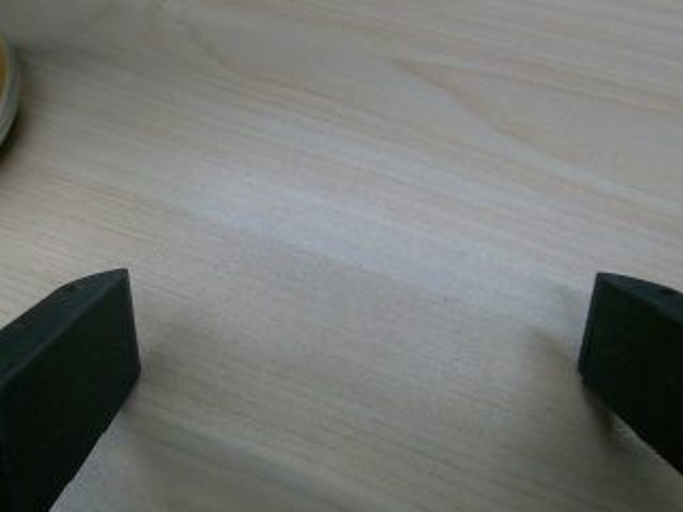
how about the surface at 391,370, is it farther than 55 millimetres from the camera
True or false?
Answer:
True.
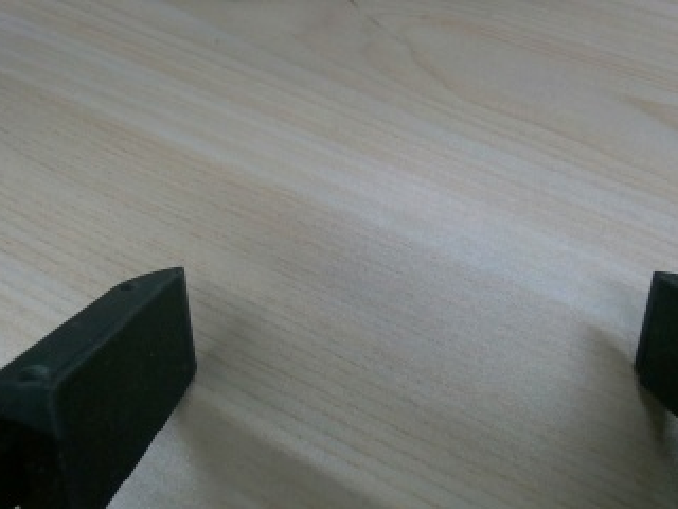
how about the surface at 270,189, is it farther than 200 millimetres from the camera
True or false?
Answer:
False.
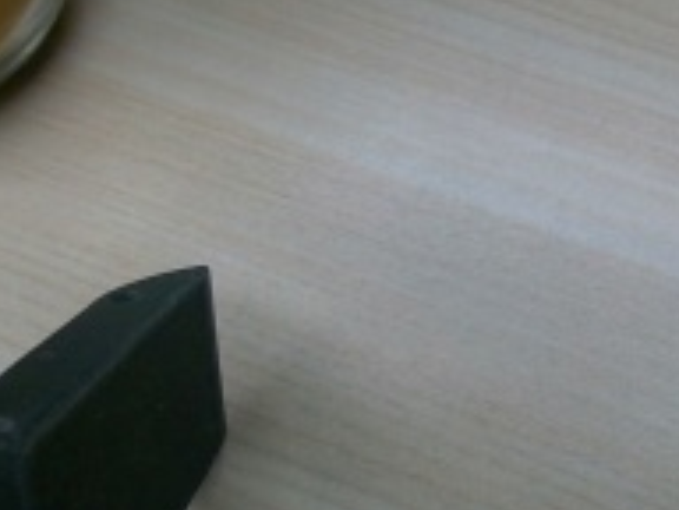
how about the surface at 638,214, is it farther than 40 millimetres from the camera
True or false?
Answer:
True.
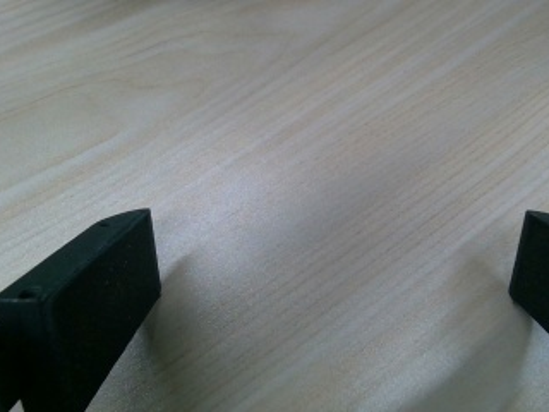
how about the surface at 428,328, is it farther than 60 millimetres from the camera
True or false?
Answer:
True.
